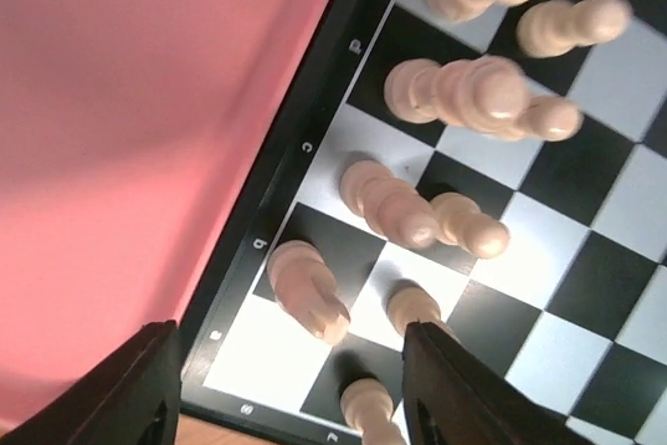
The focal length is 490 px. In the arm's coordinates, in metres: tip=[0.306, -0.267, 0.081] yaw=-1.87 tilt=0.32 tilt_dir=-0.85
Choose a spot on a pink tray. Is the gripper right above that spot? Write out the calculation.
Pink tray: at (85, 101)
Where the gripper would land: (275, 300)
Gap right in the image ≈ -0.050 m
Gap up in the image ≈ 0.048 m
Image right, in the arm's axes = (cos(yaw), sin(yaw)) = (cos(-1.87), sin(-1.87)) = (-0.295, -0.956)
Image up, in the arm's axes = (-sin(yaw), cos(yaw)) = (0.956, -0.295)
Move = gap right × image right + gap up × image up = -0.050 × (-0.295, -0.956) + 0.048 × (0.956, -0.295) = (0.061, 0.034) m
New position = tip + move = (0.306, -0.267) + (0.061, 0.034) = (0.367, -0.233) m
Distance to move = √(0.061² + 0.034²) = 0.070 m
Lined up (within 0.02 m)? 0.070 ≥ 0.02, so no
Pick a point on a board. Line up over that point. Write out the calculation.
Board: at (594, 289)
Where the gripper would land: (275, 300)
Gap right in the image ≈ 0.114 m
Gap up in the image ≈ -0.015 m, after correcting for the viewing angle (in raw pixels, the point is above the landing spot)
Image right, in the arm's axes = (cos(yaw), sin(yaw)) = (cos(-1.87), sin(-1.87)) = (-0.295, -0.956)
Image up, in the arm's axes = (-sin(yaw), cos(yaw)) = (0.956, -0.295)
Move = gap right × image right + gap up × image up = 0.114 × (-0.295, -0.956) + (-0.015) × (0.956, -0.295) = (-0.048, -0.105) m
New position = tip + move = (0.306, -0.267) + (-0.048, -0.105) = (0.258, -0.372) m
Distance to move = √((-0.048)² + (-0.105)²) = 0.115 m
Already lined up (within 0.02 m)? 0.115 ≥ 0.02, so no
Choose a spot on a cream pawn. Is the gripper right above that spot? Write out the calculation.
Cream pawn: at (375, 424)
Where the gripper would land: (275, 300)
Gap right in the image ≈ 0.031 m
Gap up in the image ≈ -0.045 m
Image right, in the arm's axes = (cos(yaw), sin(yaw)) = (cos(-1.87), sin(-1.87)) = (-0.295, -0.956)
Image up, in the arm's axes = (-sin(yaw), cos(yaw)) = (0.956, -0.295)
Move = gap right × image right + gap up × image up = 0.031 × (-0.295, -0.956) + (-0.045) × (0.956, -0.295) = (-0.052, -0.016) m
New position = tip + move = (0.306, -0.267) + (-0.052, -0.016) = (0.254, -0.283) m
Distance to move = √((-0.052)² + (-0.016)²) = 0.054 m
Lined up (within 0.02 m)? 0.054 ≥ 0.02, so no
